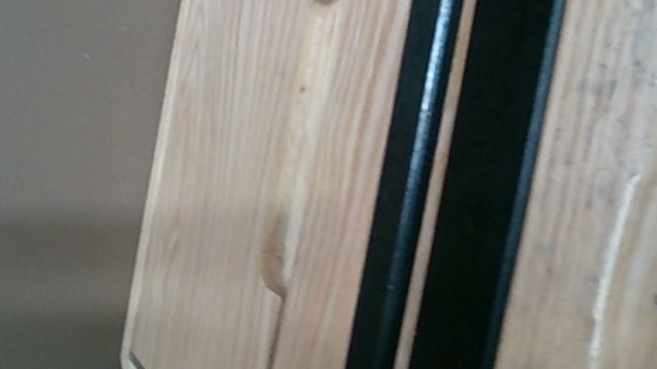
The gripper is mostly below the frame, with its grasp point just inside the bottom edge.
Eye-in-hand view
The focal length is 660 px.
The arm's lateral step to align the jaws with the handle located at (451, 154) is 6.2 centimetres to the right.
In the gripper's forward direction, the gap from the tips to the handle located at (451, 154) measures 2.5 centimetres.
In the eye-in-hand camera, the up/down gap between the gripper's aim and the handle located at (451, 154) is 4.6 centimetres up.
